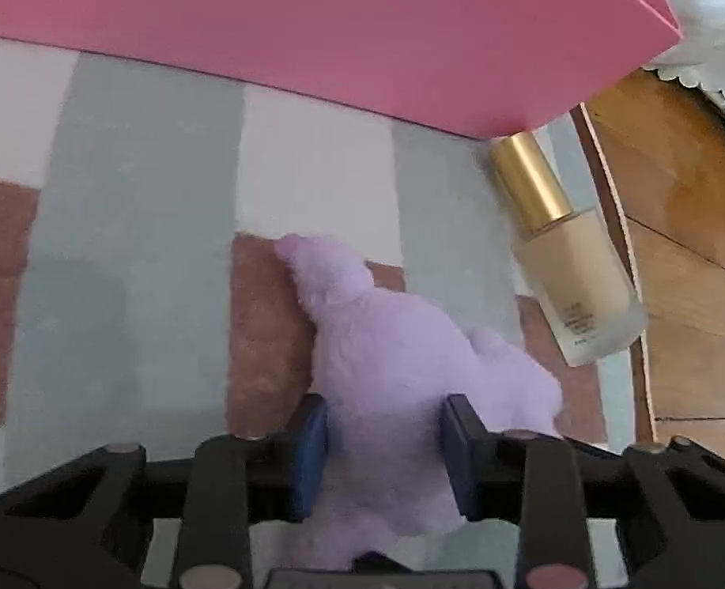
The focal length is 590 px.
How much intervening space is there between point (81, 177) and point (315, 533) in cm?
11.9

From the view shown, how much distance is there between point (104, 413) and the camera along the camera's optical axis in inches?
5.62

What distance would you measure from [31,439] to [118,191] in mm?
76

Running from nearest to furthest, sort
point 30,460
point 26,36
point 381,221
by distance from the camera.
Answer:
point 30,460, point 26,36, point 381,221

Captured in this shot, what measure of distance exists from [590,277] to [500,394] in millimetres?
105

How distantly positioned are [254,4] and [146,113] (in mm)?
49

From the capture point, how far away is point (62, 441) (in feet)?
0.438

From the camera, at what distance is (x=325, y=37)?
18.6 centimetres

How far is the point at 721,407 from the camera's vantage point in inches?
14.20

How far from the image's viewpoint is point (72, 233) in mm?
152

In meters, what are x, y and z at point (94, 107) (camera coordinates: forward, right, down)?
(0.167, -0.085, -0.058)

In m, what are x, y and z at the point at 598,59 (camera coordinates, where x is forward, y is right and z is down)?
(0.211, 0.094, -0.094)

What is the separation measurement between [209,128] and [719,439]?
0.371 metres

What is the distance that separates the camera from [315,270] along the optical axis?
0.174 metres

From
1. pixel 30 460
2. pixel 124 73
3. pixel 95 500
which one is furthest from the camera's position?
pixel 124 73

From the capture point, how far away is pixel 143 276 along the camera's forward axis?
161 mm

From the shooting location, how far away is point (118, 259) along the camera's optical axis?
0.158m

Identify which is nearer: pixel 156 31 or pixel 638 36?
pixel 156 31

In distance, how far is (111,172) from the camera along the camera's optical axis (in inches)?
6.47

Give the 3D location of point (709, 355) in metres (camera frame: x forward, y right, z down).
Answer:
(0.371, 0.248, 0.045)

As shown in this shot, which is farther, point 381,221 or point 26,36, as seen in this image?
point 381,221

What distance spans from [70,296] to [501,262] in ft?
0.580

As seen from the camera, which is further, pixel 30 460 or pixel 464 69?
pixel 464 69
